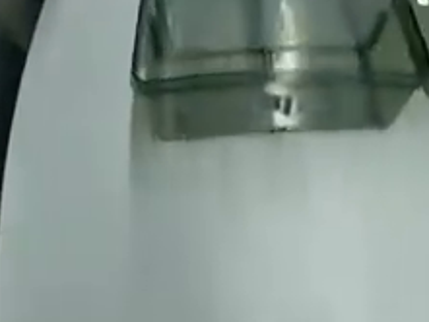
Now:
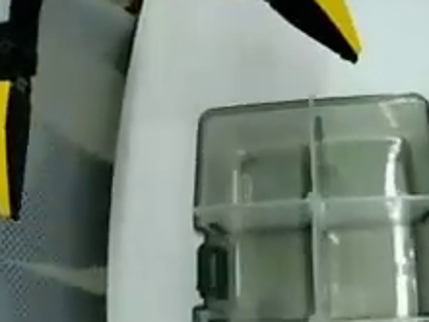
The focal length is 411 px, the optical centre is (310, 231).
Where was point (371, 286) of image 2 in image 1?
[314, 25]
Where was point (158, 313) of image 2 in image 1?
[84, 63]
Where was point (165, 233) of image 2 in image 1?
[104, 2]
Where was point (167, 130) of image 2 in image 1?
out of view
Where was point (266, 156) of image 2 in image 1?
out of view
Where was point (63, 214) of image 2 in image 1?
out of view
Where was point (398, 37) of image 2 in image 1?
out of view
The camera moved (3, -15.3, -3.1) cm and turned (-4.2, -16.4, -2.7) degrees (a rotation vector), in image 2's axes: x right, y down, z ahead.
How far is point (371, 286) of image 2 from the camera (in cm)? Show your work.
Same point in image 1: (314, 25)
Lens distortion: too large to triangulate
Depth ~ 21.6 cm
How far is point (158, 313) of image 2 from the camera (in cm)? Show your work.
Same point in image 1: (84, 63)
Lens distortion: too large to triangulate
Depth ~ 22.7 cm
